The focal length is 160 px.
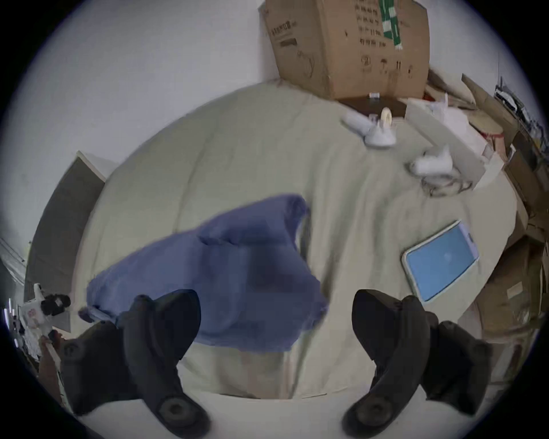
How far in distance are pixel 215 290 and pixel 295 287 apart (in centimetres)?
10.6

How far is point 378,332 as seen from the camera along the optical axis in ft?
0.202

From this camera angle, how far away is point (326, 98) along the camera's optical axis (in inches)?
16.43

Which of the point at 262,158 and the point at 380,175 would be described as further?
the point at 262,158

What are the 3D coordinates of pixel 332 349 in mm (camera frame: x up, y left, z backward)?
(-145, -64, -136)

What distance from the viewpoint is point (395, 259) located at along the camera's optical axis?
0.544ft

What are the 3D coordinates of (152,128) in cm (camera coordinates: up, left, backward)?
(59.7, 79.2, -74.9)

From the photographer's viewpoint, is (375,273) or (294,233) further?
(294,233)

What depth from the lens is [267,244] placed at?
0.211 meters

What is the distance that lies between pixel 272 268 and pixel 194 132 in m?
0.571

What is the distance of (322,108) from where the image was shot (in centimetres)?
38.3

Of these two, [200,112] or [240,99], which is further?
[200,112]

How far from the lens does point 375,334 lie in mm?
63

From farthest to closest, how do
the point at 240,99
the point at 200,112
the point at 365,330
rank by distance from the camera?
the point at 200,112, the point at 240,99, the point at 365,330

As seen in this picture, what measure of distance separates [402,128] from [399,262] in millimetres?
355

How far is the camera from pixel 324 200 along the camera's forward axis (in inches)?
9.12

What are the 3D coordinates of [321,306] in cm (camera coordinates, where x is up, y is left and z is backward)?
(-9.8, -5.2, -16.1)

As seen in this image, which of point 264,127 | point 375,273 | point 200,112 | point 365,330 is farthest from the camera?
point 200,112

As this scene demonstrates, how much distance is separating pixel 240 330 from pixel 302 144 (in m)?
0.337

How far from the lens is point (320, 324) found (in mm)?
154

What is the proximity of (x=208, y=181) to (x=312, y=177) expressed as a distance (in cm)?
21.0

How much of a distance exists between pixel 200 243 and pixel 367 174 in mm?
293

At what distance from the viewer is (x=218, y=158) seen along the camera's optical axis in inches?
13.86
